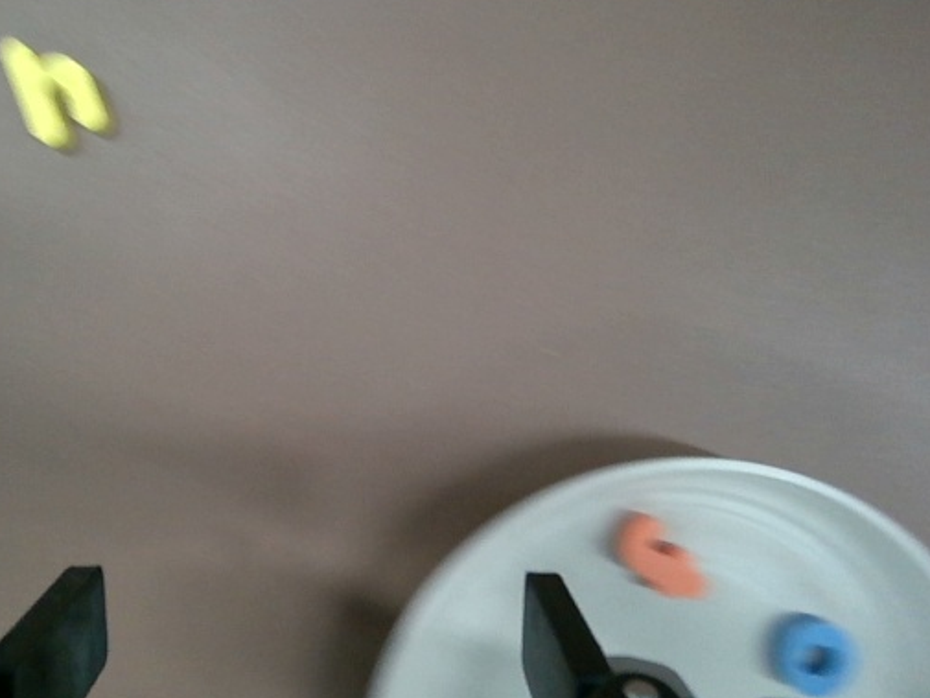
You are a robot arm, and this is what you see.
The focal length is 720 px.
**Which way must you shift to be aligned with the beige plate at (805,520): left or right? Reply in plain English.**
The beige plate at (805,520) is positioned to the gripper's right.

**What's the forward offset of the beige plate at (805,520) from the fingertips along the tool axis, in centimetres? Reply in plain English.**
The forward distance from the fingertips along the gripper's axis to the beige plate at (805,520) is 6 centimetres.

